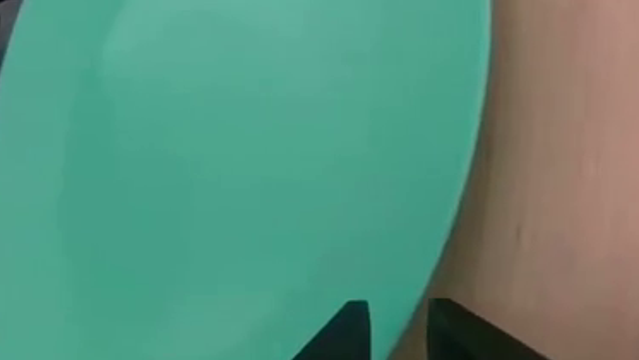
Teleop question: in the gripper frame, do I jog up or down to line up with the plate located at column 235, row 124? Go up.
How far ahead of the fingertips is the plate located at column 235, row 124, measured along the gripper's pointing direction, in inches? Looks like 3.0 in.
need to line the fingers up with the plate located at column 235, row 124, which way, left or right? Left, no doubt.
